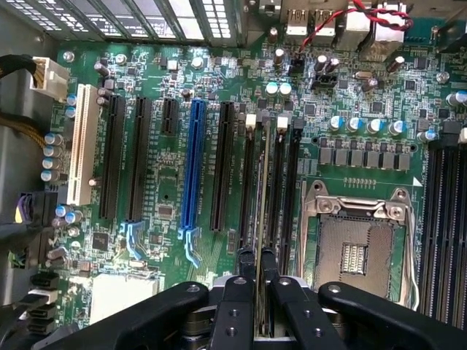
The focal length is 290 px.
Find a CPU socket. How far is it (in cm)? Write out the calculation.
Pixel: (357, 244)
Edge pixels: (301, 237), (413, 247)
Apparent size = √((413 − 301)² + (247 − 237)²) = 112 px
Physical size ≈ 7.4 cm
Depth = focal length × physical size ÷ apparent size = 290 × 7.4 ÷ 112 = 19.2 cm
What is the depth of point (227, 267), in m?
0.204
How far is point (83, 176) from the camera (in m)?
0.202
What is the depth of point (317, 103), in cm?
20.1
